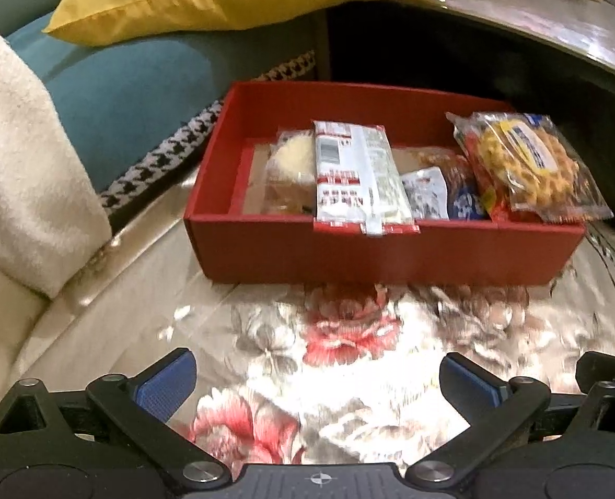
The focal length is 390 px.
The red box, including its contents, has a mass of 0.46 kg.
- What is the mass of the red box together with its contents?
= The red box and its contents have a mass of 0.46 kg.
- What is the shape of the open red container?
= The open red container is rectangular.
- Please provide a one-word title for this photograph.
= Snacks
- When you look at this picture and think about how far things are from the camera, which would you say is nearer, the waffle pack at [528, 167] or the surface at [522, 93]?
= waffle pack at [528, 167]
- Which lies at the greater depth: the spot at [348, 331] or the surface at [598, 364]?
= spot at [348, 331]
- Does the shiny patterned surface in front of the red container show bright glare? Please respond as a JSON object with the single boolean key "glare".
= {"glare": true}
